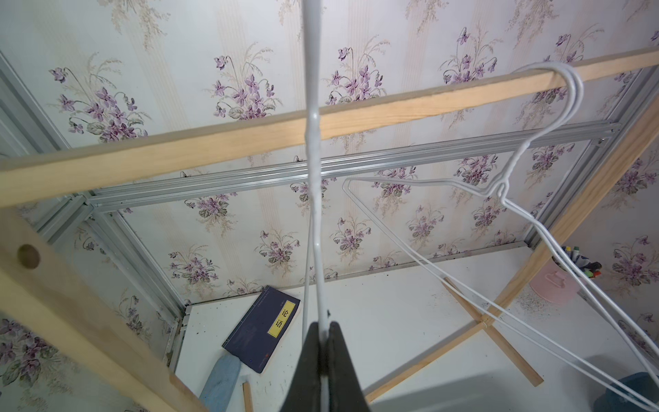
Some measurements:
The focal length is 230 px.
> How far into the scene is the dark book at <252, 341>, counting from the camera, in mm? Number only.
585
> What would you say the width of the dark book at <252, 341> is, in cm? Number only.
12.0
